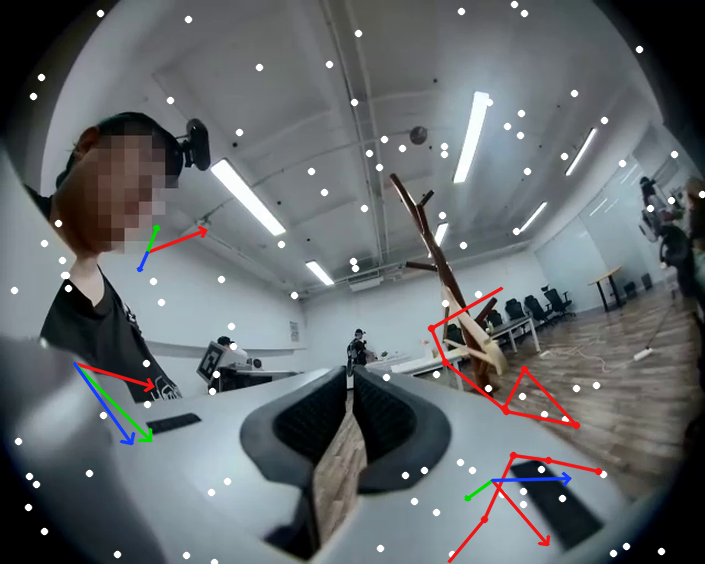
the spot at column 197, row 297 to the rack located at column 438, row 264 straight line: 2.89 m
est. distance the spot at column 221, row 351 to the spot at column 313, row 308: 4.98 m
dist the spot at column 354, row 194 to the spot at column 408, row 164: 1.02 m
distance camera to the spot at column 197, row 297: 1.89 m
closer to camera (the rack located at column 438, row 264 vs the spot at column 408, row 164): the rack located at column 438, row 264
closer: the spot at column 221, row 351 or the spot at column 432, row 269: the spot at column 221, row 351
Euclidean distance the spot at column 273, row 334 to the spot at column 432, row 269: 3.78 m
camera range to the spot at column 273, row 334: 3.42 m
